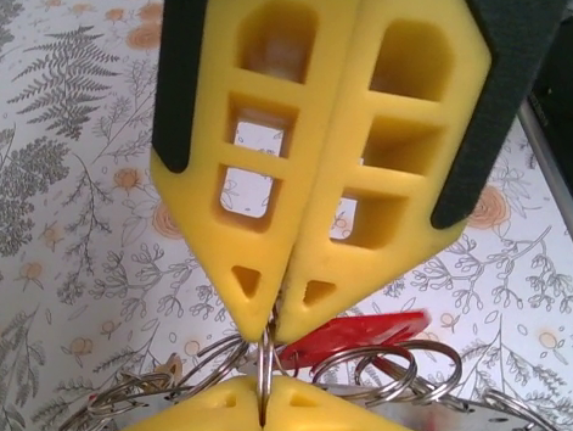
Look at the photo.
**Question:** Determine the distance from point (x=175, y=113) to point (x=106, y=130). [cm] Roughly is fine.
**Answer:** The distance is about 34 cm.

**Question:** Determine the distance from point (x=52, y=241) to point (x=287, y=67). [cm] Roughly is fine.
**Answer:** The distance is about 29 cm.

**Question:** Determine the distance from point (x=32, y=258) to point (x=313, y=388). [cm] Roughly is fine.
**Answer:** The distance is about 29 cm.

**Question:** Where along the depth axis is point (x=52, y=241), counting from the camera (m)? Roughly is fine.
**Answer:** 0.32 m, roughly.

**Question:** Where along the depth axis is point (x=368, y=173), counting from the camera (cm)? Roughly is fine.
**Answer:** Point (x=368, y=173) sits about 7 cm away.

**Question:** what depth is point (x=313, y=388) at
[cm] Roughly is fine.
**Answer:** The depth is 8 cm.

